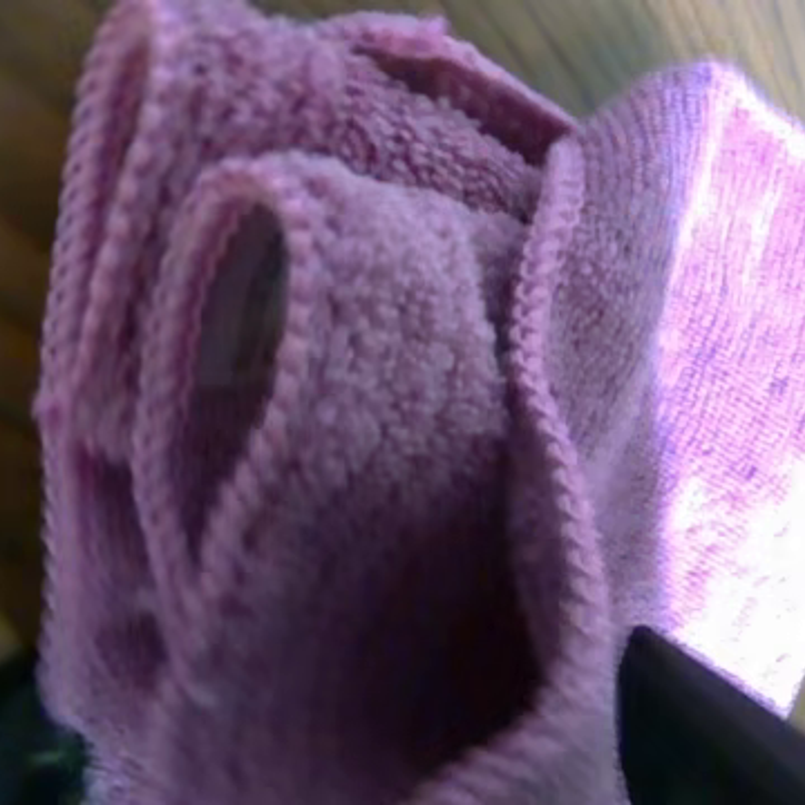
Could you estimate how far the cloth near (575, 332) is from the camera? Give it in centimetres. 9.0 centimetres.
How much do the fingers need to go left or right to get in line with the cloth near (575, 332)? Give it in centimetres. 2.9 centimetres right.
